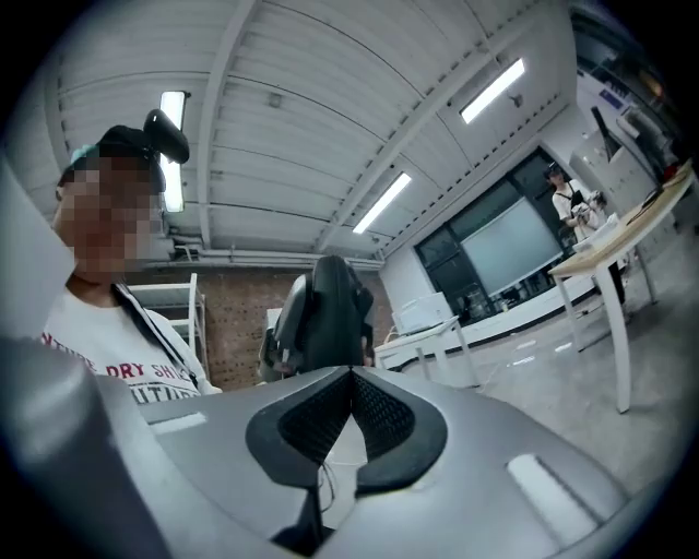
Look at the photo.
pixel [490, 278] depth beyond the case at [327, 316] (centimeters): 246
pixel [488, 372] z distance from camera (centimeters): 137
greater camera distance (pixel [477, 237], pixel [246, 316]): pixel [477, 237]
farther from viewpoint pixel [225, 354] vs pixel [304, 214]: pixel [304, 214]
pixel [484, 339] depth (from camera) (centimeters): 249
